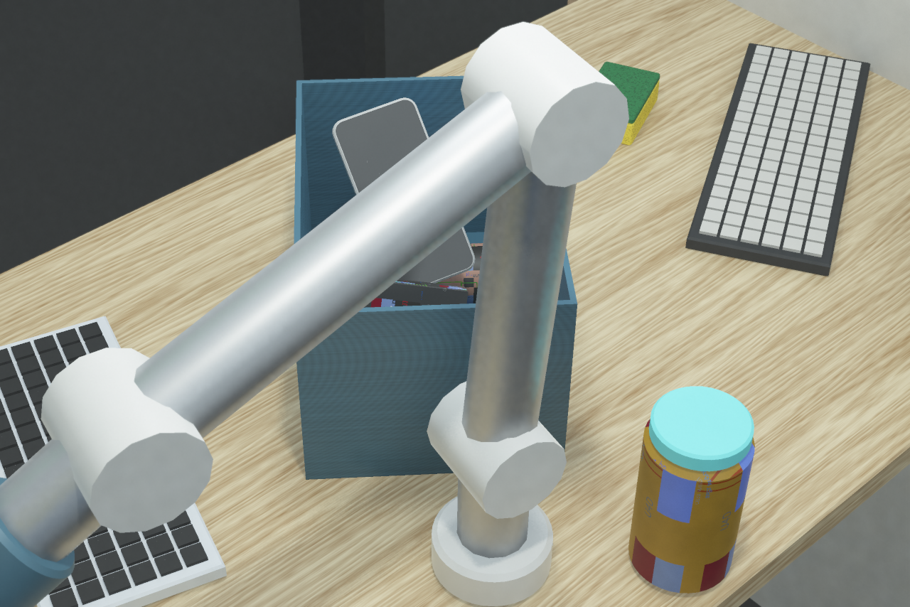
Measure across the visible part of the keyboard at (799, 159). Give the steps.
Actual size ~ 12.9 cm
Edges: (717, 143), (849, 169)
Size in pixels = sqrt((849 - 717)**2 + (169 - 143)**2) = 135 px
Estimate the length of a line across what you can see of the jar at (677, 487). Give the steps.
Actual size ~ 7.3 cm
Edges: (637, 482), (744, 497)
Size in pixels = sqrt((744 - 637)**2 + (497 - 482)**2) = 108 px
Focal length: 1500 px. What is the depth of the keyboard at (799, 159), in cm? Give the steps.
Distance from the camera = focal length * actual size / size in pixels = 1500 * 12.9 / 135 = 143.3 cm
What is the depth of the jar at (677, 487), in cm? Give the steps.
Distance from the camera = focal length * actual size / size in pixels = 1500 * 7.3 / 108 = 101.4 cm
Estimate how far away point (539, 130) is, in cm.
80.9
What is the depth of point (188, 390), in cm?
76.9
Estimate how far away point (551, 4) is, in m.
3.50
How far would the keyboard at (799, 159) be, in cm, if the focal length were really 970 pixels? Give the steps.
Distance from the camera = focal length * actual size / size in pixels = 970 * 12.9 / 135 = 92.7 cm
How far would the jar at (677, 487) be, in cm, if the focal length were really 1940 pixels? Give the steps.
Distance from the camera = focal length * actual size / size in pixels = 1940 * 7.3 / 108 = 131.1 cm
